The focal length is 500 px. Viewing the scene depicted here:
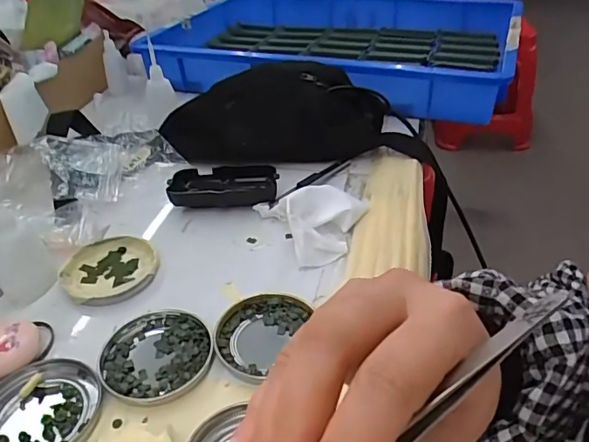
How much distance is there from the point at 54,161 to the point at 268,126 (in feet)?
0.78

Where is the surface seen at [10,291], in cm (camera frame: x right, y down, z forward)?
(-23.3, 5.7, 40.4)

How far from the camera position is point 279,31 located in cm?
97.6

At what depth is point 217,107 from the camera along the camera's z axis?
0.58 m

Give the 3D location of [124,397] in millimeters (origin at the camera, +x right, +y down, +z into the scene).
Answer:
(-113, 117, 328)

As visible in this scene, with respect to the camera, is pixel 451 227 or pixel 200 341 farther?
pixel 451 227

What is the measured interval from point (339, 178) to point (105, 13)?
1.651 ft

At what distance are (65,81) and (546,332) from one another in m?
0.73

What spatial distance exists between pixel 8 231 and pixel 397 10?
2.477ft

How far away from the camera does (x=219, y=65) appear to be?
28.37 inches

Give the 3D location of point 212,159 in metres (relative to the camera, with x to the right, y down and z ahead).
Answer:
(-0.096, -0.072, 0.582)

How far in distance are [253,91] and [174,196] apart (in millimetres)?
159

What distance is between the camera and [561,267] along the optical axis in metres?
0.35

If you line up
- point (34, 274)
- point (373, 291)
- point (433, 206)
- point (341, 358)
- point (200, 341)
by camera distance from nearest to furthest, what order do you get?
point (341, 358) < point (373, 291) < point (200, 341) < point (34, 274) < point (433, 206)

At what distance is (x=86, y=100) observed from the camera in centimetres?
76.8

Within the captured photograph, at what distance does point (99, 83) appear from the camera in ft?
2.52

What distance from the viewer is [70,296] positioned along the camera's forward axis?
416mm

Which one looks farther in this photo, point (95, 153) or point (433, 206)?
point (433, 206)

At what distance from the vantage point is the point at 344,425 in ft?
0.44

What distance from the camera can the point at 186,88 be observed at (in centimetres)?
79.9

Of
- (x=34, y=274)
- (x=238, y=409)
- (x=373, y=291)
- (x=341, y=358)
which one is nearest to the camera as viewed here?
(x=341, y=358)

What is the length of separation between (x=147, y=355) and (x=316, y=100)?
33.2 cm
